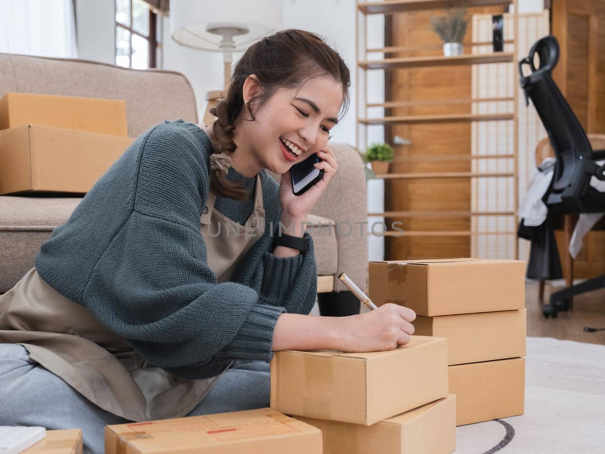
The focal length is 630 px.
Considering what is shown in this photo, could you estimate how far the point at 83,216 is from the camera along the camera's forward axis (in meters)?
1.04

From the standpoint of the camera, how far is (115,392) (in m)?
0.95

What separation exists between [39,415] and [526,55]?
4400 millimetres

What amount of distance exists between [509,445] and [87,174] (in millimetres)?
1121

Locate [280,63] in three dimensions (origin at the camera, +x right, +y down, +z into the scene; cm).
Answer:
(-4, -26, 103)

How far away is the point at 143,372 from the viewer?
1033 mm

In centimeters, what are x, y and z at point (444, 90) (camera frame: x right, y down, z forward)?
(106, -102, 472)

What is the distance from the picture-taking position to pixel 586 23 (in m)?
4.63

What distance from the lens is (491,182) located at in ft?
15.0

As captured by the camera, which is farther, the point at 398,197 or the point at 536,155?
the point at 398,197

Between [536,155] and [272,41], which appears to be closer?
[272,41]

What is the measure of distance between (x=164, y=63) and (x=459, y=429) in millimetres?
3517

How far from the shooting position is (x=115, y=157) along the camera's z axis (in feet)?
5.26

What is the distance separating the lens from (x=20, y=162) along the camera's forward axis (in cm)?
147

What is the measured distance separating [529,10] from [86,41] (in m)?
3.13

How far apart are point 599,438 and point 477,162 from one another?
12.0ft

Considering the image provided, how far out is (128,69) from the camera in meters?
2.03

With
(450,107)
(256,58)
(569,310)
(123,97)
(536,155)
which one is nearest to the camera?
(256,58)

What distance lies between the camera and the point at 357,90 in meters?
4.25

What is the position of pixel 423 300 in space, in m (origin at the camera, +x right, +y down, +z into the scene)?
(0.21, 0.13, 1.12)

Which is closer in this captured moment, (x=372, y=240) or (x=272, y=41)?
(x=272, y=41)

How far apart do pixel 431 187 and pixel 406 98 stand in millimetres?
700

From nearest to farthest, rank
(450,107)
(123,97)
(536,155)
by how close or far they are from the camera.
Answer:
(123,97) < (536,155) < (450,107)
